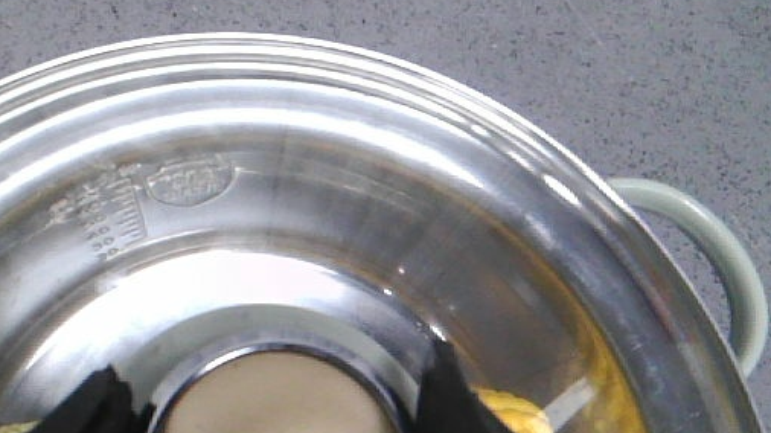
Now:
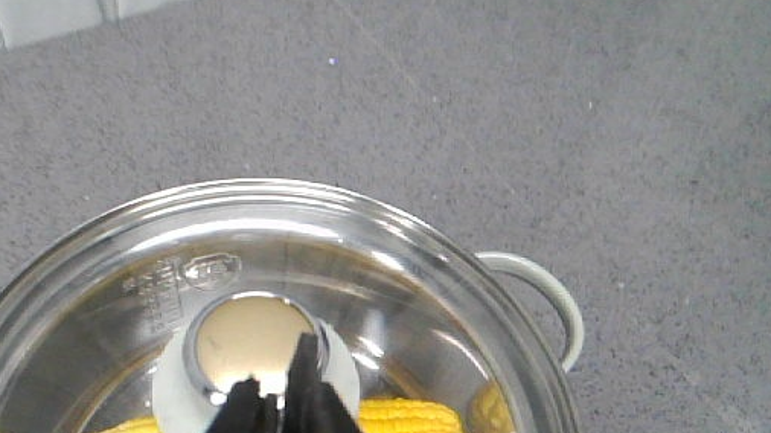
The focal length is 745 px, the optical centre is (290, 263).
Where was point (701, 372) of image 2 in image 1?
out of view
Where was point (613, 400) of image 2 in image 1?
hidden
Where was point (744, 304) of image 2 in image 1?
out of view
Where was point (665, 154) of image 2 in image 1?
out of view
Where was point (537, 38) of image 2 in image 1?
out of view
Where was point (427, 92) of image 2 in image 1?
out of view
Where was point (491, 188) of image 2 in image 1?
[570, 37]
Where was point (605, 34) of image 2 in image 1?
out of view
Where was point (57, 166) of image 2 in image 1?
out of view
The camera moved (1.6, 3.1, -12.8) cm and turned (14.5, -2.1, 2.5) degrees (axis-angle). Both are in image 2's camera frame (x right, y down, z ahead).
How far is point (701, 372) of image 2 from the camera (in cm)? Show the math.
Same point in image 1: out of view, so can't triangulate
Depth by eye ≈ 45.4 cm
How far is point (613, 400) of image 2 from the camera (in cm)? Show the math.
Same point in image 1: hidden, so can't triangulate
Depth by eye ≈ 44.2 cm
